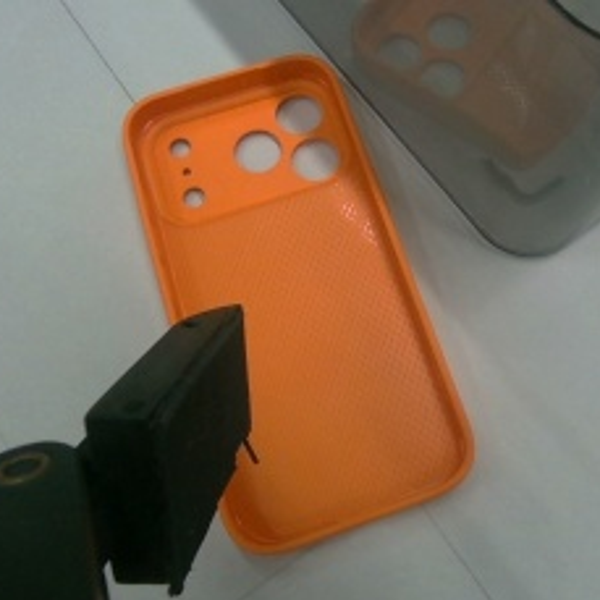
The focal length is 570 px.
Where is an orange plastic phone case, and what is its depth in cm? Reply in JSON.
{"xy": [273, 237], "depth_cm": 19.2}
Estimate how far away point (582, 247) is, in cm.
19.4
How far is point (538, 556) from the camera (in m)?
0.166
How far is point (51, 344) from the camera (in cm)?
18.4
